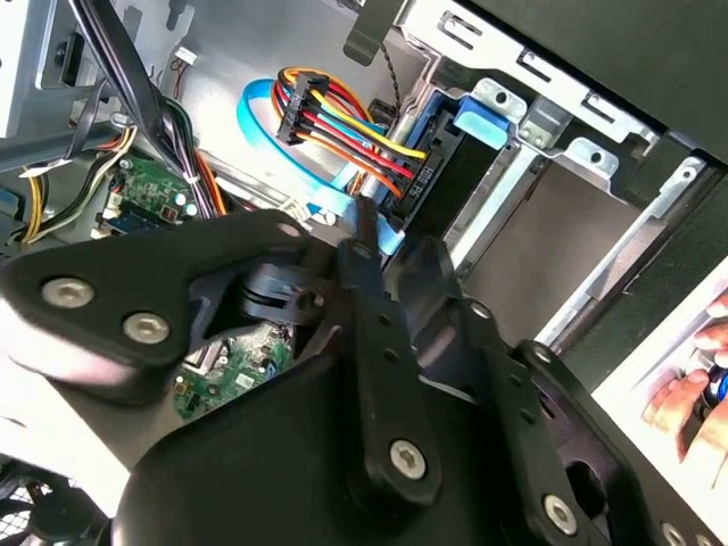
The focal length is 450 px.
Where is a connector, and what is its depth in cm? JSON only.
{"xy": [309, 82], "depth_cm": 14.8}
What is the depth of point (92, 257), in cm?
7.4
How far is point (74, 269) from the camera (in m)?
0.070
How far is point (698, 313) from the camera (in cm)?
33.4
